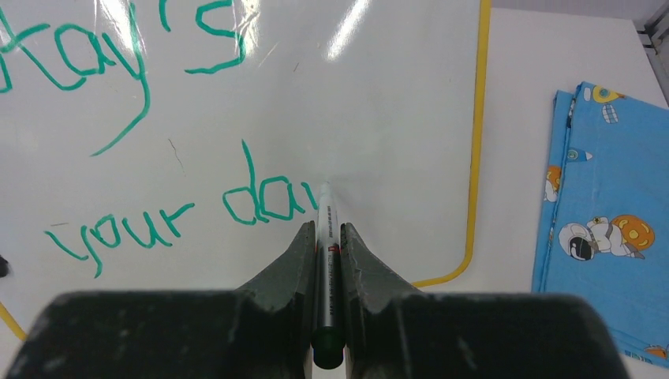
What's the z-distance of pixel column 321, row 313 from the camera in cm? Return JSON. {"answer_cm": 9.3}
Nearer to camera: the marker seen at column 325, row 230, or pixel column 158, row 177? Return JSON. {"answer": "marker seen at column 325, row 230"}
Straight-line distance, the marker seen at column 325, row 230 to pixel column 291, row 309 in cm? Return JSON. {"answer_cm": 8.1}
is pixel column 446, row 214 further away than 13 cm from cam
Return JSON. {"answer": true}
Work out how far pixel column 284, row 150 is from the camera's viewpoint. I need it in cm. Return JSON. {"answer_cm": 21.6}
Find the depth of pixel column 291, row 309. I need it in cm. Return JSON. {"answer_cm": 6.1}
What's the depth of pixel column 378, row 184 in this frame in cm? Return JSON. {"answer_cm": 23.4}
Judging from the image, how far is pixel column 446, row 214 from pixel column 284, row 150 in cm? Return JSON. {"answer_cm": 12.9}
